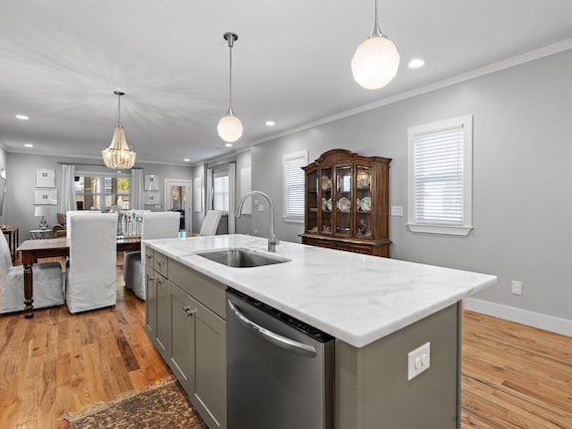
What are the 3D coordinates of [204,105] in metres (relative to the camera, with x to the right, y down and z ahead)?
(-1.14, -1.51, 4.41)

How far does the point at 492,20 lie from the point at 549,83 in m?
0.93

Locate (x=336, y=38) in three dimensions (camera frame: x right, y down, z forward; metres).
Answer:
(0.43, -1.49, 2.69)

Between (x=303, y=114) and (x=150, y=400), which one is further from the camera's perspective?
(x=303, y=114)

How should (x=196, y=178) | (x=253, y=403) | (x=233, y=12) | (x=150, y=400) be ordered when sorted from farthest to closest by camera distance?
1. (x=196, y=178)
2. (x=233, y=12)
3. (x=150, y=400)
4. (x=253, y=403)

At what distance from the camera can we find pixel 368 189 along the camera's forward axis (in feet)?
13.3

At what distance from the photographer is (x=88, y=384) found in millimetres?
2113

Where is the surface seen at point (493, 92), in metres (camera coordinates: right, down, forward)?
(2.06, -1.21, 3.16)

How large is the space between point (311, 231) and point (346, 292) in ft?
12.0

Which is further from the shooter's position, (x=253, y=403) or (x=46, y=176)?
(x=46, y=176)

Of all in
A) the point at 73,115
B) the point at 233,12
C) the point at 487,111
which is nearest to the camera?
the point at 233,12

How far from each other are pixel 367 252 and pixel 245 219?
415 centimetres

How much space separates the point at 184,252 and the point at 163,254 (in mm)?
323

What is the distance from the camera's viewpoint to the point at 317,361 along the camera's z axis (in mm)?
910

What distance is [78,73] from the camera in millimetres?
3283

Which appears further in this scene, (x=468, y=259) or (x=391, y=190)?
(x=391, y=190)

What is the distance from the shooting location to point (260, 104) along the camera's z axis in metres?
4.41

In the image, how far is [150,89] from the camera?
380cm

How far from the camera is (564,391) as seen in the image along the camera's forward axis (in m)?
1.97

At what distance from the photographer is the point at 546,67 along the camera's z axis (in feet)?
9.31

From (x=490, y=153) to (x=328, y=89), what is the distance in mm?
1907

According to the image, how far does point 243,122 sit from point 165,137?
2107mm

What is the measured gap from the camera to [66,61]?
3020 millimetres
